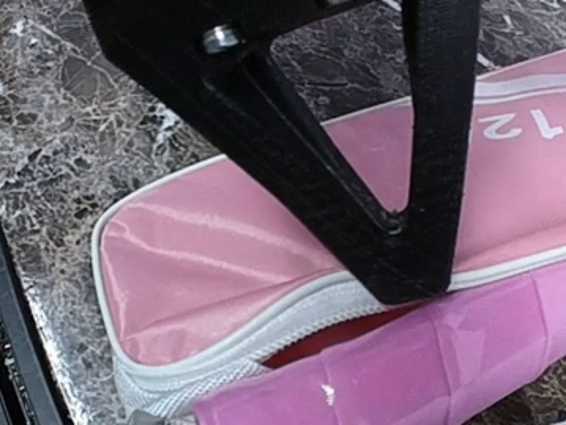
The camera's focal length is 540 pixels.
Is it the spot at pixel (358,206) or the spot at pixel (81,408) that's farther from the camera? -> the spot at pixel (81,408)
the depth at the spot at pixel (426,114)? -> 0.085 m
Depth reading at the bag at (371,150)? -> 0.171 m
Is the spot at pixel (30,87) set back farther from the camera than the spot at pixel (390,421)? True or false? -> true
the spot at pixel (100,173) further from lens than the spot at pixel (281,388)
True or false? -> true
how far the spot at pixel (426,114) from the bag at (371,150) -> 0.086 m
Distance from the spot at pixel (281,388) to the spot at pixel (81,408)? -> 0.094 m
